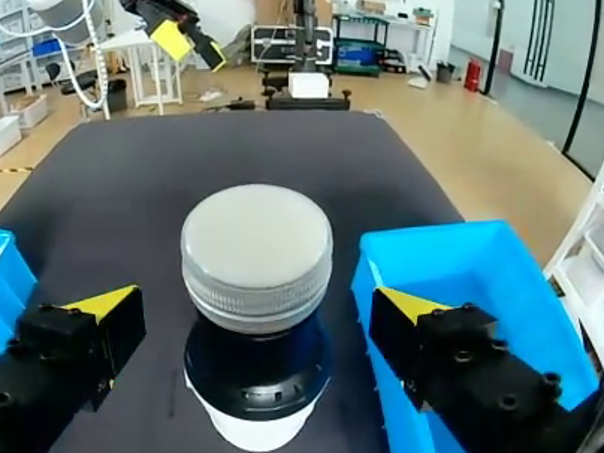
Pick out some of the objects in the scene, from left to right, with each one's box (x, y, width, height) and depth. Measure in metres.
- white storage bin: [16, 96, 33, 34], 2.270 m
- white table: [99, 30, 83, 85], 1.757 m
- black trash can: [108, 79, 21, 33], 2.402 m
- red fire extinguisher: [463, 60, 18, 31], 3.367 m

